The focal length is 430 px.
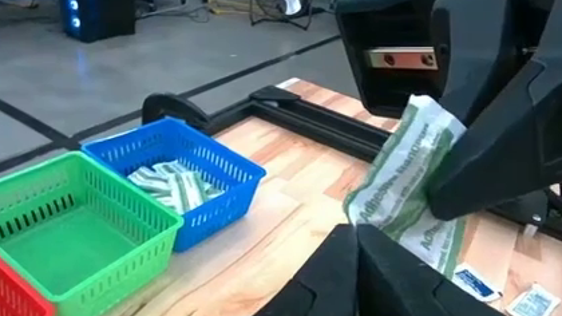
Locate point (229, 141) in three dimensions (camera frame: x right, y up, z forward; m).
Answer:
(-0.068, 0.022, 0.598)

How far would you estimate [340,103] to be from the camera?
2.402ft

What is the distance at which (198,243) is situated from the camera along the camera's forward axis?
420mm

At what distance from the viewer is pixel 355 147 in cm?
59.8

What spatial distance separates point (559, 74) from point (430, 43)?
0.255 ft

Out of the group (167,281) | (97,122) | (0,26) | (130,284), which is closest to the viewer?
(130,284)

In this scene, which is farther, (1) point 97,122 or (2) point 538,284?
(1) point 97,122

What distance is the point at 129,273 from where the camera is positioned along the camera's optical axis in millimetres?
334

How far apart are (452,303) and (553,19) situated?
0.099m

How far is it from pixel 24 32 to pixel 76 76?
3.072 feet

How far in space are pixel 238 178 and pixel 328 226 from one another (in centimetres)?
10.9

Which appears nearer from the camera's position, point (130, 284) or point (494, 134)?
point (494, 134)

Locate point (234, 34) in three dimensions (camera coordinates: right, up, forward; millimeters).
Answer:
(-403, 1102, 3952)

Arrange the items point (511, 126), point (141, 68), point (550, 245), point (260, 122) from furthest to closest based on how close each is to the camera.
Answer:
point (141, 68) > point (260, 122) > point (550, 245) > point (511, 126)

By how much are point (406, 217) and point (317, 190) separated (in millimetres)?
408

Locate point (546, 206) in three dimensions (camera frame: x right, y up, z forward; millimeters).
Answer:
(323, -59, 499)

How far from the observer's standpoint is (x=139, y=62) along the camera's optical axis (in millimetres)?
3144

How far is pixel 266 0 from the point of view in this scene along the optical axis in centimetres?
435.7

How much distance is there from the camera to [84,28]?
130.72 inches

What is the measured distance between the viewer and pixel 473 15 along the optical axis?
14.0cm

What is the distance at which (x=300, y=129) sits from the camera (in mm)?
635

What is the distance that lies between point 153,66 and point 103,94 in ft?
1.801

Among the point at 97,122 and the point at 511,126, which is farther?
the point at 97,122
